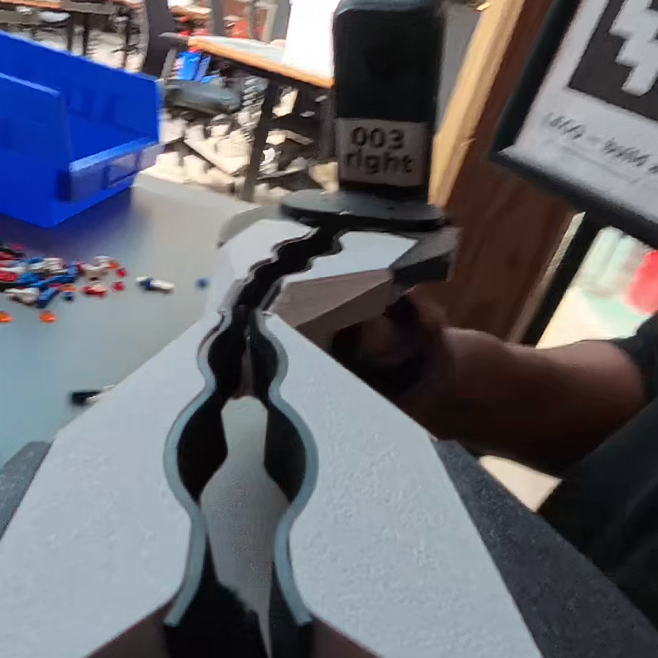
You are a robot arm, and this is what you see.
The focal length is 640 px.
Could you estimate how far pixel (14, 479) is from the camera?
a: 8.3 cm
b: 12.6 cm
a
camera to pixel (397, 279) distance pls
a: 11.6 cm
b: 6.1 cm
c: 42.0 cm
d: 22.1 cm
d
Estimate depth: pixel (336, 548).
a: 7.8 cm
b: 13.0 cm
a
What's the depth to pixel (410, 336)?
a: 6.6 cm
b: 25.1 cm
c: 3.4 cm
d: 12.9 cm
b
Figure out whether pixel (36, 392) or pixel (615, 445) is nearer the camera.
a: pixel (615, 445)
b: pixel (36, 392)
b
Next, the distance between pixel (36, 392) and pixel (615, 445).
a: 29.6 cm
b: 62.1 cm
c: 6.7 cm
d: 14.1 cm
a
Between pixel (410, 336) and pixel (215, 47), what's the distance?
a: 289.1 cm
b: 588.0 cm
a
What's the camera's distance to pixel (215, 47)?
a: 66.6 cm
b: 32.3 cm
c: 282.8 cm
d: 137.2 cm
c
